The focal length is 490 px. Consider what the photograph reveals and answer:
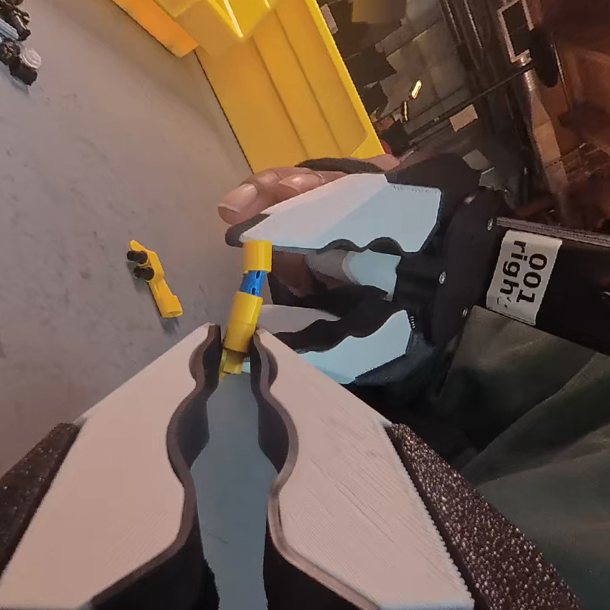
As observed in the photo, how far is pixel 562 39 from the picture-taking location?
5.714 m

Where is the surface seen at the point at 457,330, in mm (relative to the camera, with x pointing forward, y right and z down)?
(260, 75, 17)

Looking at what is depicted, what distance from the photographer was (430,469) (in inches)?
3.37

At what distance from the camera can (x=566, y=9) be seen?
5527mm

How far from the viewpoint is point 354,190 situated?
0.176m

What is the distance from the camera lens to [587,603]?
25.3 cm

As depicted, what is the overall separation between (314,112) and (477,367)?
0.836 feet

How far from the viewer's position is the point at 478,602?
6.3 cm

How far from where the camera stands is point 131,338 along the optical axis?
0.620 ft

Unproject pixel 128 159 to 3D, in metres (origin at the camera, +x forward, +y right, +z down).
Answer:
(0.258, -0.093, -0.072)

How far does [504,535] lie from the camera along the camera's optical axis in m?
0.074

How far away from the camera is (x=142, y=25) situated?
0.365 meters

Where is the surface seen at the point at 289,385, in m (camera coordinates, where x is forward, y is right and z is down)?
(0.106, -0.004, 0.019)
